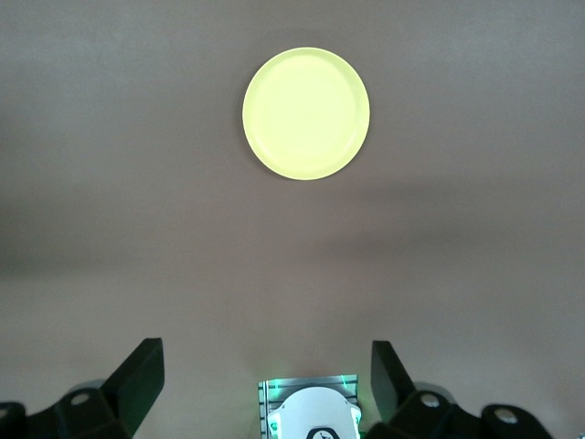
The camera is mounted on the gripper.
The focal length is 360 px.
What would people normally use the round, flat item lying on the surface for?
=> Serving or holding food
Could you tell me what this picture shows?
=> A pale yellow-green plate sits on a plain greyish surface, with dark gripper parts at the bottom corners and a white device with greenish lights between them.
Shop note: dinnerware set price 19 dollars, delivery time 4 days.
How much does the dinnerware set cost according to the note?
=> 19 dollars
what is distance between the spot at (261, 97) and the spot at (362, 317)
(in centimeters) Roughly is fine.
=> 41 cm or so.
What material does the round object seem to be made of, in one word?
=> Plastic
